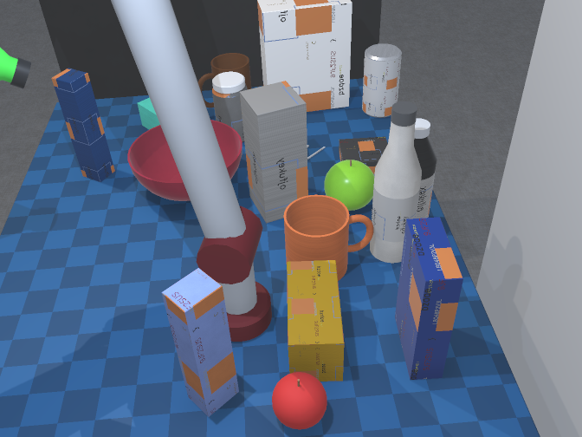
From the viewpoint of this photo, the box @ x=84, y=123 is 0.946 metres away.
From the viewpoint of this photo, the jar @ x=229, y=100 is 1.029 metres away.
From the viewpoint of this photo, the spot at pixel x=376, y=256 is 0.855 metres away.
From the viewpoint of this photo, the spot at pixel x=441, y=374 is 0.697 metres away.
